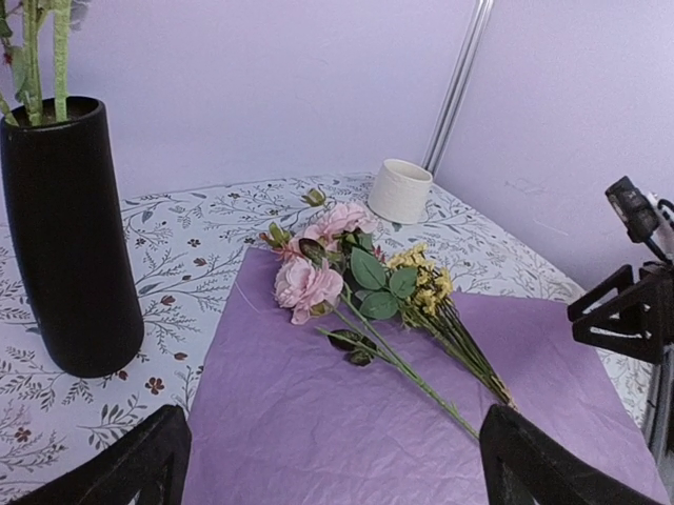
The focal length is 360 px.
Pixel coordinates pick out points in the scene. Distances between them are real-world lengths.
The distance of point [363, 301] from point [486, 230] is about 422 millimeters.
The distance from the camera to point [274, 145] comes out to 597 millimeters.
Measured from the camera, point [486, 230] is 687 millimeters away.
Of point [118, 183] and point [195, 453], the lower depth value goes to point [195, 453].
